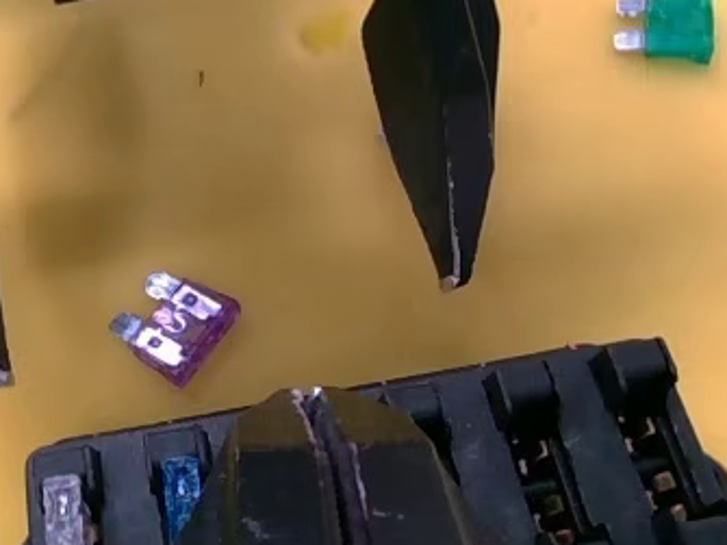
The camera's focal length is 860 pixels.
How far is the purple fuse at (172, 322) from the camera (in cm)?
15.7
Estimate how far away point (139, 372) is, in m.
0.151
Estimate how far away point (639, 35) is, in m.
0.178
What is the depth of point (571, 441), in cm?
11.2
